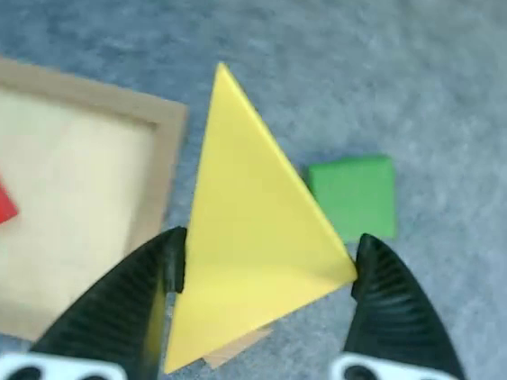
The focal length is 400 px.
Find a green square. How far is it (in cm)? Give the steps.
Location: (351, 188)
Edges: (349, 159), (356, 240)
Apparent size = √((356 - 349)² + (240 - 159)²) = 81 px
Physical size ≈ 3.5 cm
Depth = focal length × physical size / apparent size = 400 × 3.5 / 81 = 17.3 cm
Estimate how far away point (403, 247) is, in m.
0.185
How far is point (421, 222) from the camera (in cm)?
18.3
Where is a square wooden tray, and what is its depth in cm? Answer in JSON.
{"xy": [81, 150], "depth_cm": 17.4}
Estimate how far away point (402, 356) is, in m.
0.077
